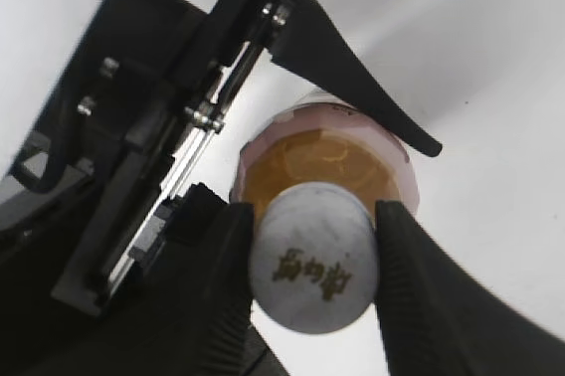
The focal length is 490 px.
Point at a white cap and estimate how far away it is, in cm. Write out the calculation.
Pixel: (314, 255)
Opposite edges: (314, 182), (314, 333)
Apparent size = 333 - 182 = 151 px
True size ≈ 3.4 cm
Depth = focal length · true size / apparent size = 490 · 3.4 / 151 = 11.0 cm
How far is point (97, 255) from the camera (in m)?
0.175
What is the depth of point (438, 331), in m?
0.069
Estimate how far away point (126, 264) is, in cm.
18.3
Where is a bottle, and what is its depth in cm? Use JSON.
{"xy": [314, 171], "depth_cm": 14.7}
